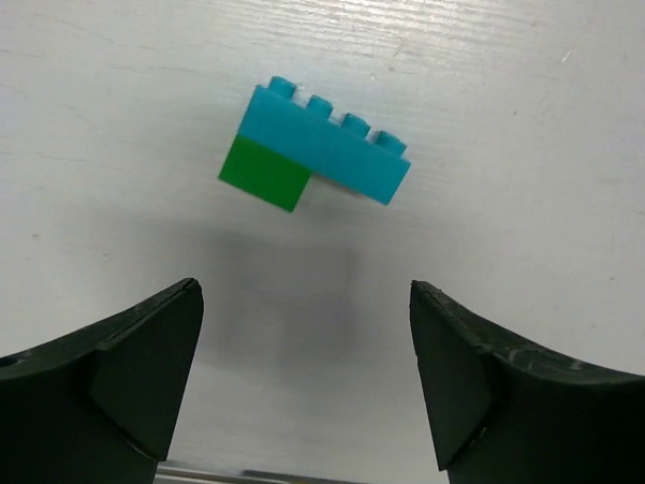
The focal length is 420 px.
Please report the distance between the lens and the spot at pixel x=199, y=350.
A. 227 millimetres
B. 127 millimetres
A
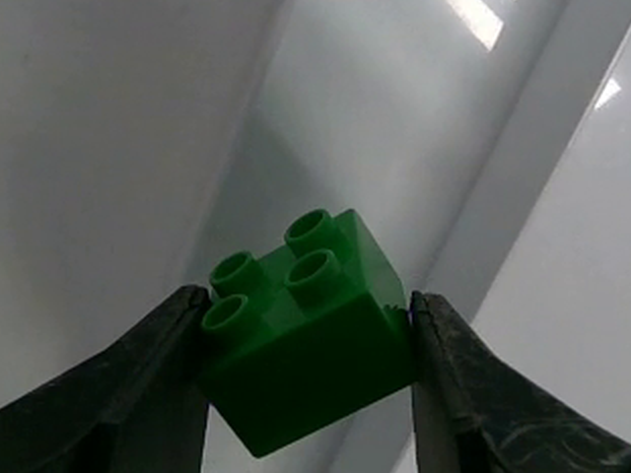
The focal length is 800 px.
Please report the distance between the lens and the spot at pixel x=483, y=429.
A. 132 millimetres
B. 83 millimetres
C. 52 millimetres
B
